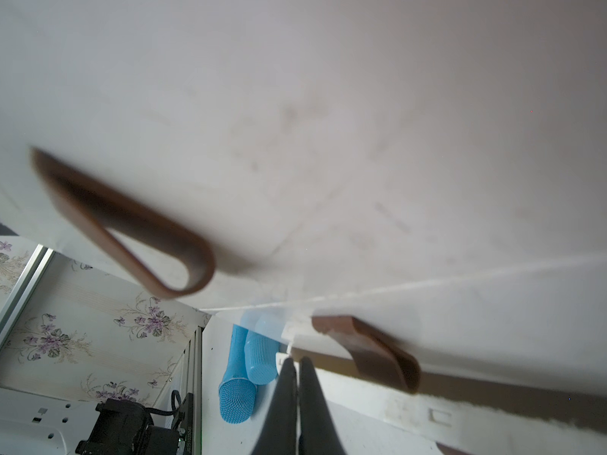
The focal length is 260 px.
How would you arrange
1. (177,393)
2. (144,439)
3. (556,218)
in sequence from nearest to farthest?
(556,218) → (144,439) → (177,393)

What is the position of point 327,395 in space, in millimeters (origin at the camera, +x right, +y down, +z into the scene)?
(15, 95, 155)

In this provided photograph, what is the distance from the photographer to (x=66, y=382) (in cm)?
60.5

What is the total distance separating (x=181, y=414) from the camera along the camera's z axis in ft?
1.54

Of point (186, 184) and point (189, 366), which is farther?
point (189, 366)

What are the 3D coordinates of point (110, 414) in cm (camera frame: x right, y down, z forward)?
(-28.5, 25.9, 36.7)

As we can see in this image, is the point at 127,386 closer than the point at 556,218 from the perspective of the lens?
No

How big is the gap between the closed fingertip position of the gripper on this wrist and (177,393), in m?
0.52

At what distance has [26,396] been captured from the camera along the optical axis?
322 mm

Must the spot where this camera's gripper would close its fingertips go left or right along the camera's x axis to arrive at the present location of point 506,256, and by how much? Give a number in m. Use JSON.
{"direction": "right", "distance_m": 0.034}

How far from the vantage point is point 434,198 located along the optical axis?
37 millimetres

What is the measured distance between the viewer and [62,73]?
0.126ft

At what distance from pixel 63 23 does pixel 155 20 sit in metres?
0.01

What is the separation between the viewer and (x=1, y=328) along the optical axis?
0.53 meters

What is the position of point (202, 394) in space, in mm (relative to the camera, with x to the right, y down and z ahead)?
(-191, 293, 474)

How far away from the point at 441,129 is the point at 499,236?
18 millimetres

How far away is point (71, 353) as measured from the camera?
60.0 cm

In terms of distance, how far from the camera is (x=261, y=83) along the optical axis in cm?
3.2

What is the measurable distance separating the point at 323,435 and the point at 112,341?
2.573ft

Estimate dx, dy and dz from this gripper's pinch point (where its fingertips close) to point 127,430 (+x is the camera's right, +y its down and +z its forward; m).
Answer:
(-0.259, 0.231, 0.274)

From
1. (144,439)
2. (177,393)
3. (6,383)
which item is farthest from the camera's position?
(6,383)

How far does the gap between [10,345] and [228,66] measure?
34.67 inches

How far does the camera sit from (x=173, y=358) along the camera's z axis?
692mm

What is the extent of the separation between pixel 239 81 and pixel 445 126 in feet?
0.09

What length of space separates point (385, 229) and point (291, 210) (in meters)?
0.02

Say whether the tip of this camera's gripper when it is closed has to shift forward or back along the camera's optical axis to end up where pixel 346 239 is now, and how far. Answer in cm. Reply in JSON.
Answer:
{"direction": "back", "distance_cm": 4.8}

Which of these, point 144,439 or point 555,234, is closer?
point 555,234
